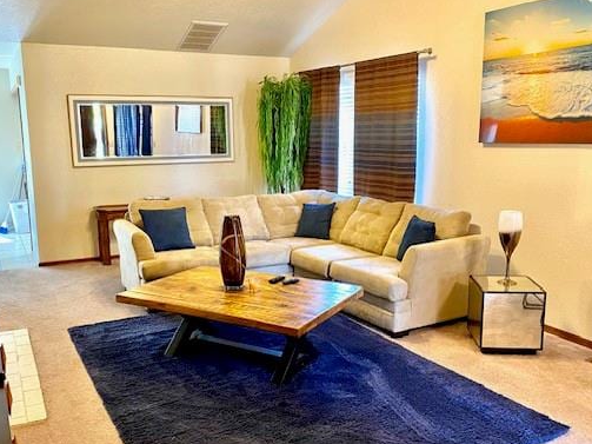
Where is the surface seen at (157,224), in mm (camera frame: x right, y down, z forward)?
(-1194, 21, 4632)

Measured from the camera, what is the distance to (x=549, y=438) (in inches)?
100

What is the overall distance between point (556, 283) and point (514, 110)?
51.2 inches

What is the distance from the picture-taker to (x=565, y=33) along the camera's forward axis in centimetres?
374

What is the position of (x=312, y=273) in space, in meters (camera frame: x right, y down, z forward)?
(0.14, 0.44, 4.60)

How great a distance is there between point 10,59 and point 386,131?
5.22 m

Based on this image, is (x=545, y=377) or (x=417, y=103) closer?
(x=545, y=377)

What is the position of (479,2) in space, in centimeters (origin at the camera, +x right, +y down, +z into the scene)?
(144, -172, 439)

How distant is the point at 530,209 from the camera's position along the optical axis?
4.11 meters

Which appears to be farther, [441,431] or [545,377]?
[545,377]

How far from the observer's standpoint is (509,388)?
308cm

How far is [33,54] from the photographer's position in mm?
5653

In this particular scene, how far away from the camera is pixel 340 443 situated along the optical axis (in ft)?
8.11

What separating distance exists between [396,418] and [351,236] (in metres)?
2.42

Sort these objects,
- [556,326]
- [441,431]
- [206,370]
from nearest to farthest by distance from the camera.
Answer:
[441,431] < [206,370] < [556,326]

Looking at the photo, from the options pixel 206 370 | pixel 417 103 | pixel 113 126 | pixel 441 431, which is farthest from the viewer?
pixel 113 126

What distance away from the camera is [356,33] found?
5.78 meters

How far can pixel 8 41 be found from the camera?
5.57 m

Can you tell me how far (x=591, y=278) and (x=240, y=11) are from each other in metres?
4.17

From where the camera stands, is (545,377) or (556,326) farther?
(556,326)

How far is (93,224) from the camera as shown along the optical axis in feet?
20.1

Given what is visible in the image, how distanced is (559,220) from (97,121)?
4745mm

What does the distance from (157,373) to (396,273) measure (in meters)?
1.78
